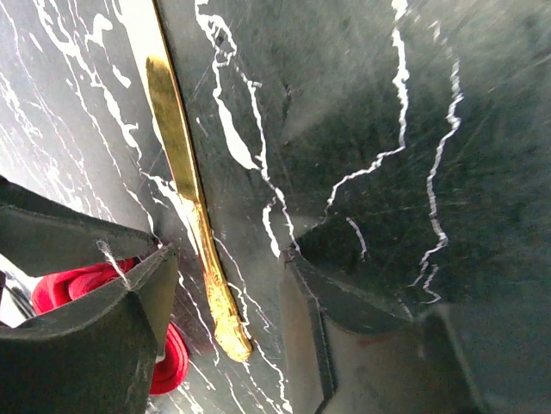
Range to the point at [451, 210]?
roughly 0.105 metres
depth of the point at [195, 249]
roughly 0.193 metres
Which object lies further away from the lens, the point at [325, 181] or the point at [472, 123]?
the point at [325, 181]
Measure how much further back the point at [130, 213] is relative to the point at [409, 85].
roughly 0.120 metres
